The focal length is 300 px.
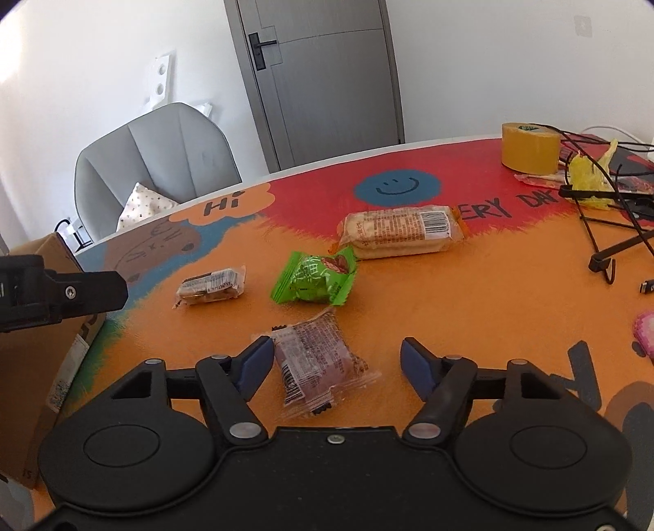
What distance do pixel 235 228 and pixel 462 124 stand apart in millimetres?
1123

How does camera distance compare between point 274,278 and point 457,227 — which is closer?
point 457,227

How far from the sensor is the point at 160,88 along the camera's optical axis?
1263 mm

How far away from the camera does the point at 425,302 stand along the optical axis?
189 millimetres

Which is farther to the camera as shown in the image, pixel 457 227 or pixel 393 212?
pixel 393 212

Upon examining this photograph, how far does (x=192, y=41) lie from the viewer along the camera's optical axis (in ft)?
3.900

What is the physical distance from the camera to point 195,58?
1258 millimetres

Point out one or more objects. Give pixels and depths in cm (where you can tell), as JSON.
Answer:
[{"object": "table", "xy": [470, 294], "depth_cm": 18.6}, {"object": "clear-wrapped dark snack", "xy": [316, 363]}]

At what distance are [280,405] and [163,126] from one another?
0.868 m

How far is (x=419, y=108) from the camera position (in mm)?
1411

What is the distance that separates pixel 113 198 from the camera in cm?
64.2

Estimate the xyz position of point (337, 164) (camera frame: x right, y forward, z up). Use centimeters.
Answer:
(0.2, 40.1, 14.4)

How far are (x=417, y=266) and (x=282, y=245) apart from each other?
0.120m

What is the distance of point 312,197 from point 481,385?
11.08 inches

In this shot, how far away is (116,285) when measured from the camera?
106 millimetres

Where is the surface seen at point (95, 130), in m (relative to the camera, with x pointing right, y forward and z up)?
(-1.515, 1.320, 0.879)

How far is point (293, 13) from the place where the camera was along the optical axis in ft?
3.972

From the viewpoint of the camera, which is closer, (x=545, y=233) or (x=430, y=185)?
(x=545, y=233)
